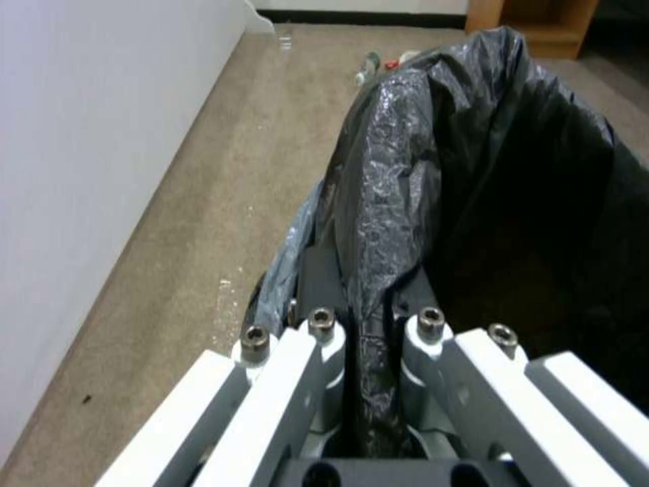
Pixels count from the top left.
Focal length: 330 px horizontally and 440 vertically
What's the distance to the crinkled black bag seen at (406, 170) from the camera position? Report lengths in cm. approximately 11.9 cm
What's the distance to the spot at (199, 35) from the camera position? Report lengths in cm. approximately 104.2 cm
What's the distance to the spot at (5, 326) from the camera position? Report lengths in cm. approximately 44.6 cm
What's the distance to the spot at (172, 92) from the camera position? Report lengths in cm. approximately 87.7 cm
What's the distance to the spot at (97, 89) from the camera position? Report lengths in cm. approximately 61.0 cm
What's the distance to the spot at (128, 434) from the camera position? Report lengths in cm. approximately 49.2 cm
